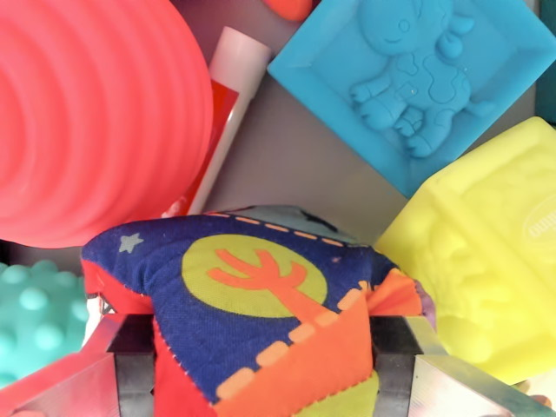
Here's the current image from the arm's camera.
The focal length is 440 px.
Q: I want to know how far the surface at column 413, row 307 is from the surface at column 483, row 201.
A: roughly 3.6 cm
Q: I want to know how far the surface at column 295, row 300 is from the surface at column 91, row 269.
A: roughly 5.0 cm
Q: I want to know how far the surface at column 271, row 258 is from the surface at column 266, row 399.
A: roughly 3.6 cm
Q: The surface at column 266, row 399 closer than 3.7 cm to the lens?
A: no
